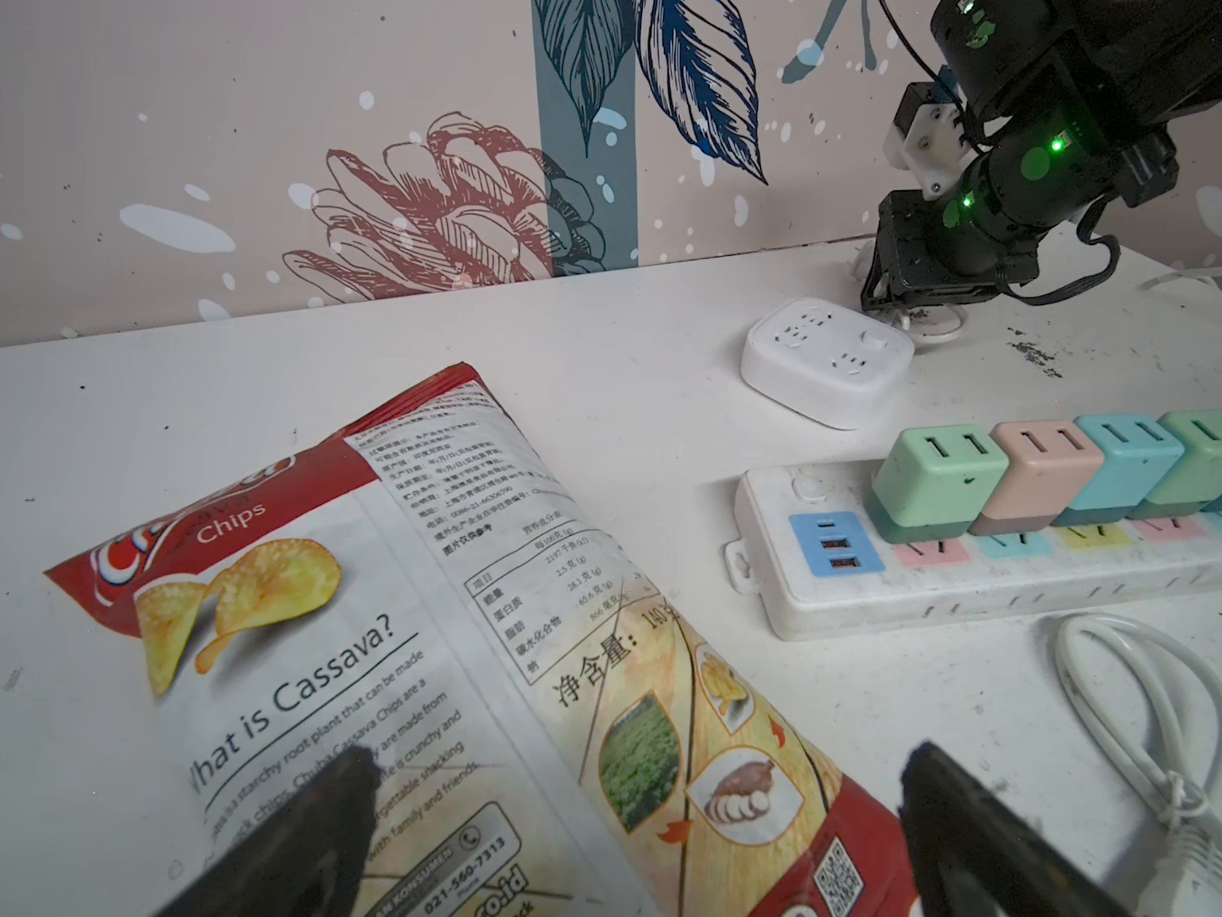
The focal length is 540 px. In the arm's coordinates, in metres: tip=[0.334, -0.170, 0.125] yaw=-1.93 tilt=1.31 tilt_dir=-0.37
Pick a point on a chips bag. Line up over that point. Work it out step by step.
Chips bag: at (372, 616)
Where the gripper would land: (616, 906)
Offset right in the image: about -0.079 m
Offset up in the image: about 0.061 m
Image right, in the arm's axes = (cos(yaw), sin(yaw)) = (cos(-1.93), sin(-1.93)) = (-0.352, -0.936)
Image up, in the arm's axes = (-sin(yaw), cos(yaw)) = (0.936, -0.352)
Move = offset right * image right + offset up * image up = -0.079 * (-0.352, -0.936) + 0.061 * (0.936, -0.352) = (0.085, 0.052) m
New position = tip + move = (0.334, -0.170) + (0.085, 0.052) = (0.419, -0.118) m
Distance to move = sqrt(0.085^2 + 0.052^2) = 0.100 m
Lined up before moving (within 0.02 m)? 0.100 >= 0.02, so no
